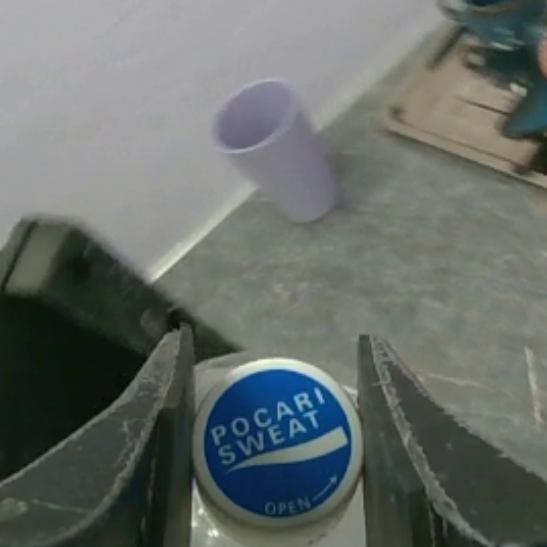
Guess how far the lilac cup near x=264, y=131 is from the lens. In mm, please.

753mm

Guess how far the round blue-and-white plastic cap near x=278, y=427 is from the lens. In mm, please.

116mm

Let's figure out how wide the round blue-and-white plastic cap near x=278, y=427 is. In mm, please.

20mm

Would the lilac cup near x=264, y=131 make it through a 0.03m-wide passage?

no

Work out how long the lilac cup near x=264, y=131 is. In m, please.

0.142m

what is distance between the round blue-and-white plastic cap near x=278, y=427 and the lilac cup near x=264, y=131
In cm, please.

65.2cm

